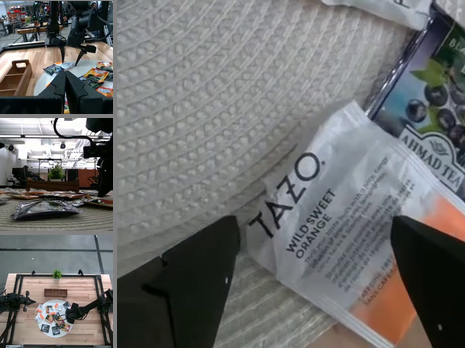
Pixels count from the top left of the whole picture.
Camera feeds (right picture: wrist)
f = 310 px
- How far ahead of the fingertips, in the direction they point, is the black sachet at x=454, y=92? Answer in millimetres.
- 26 millimetres.
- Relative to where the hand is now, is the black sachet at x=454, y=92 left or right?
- Right.
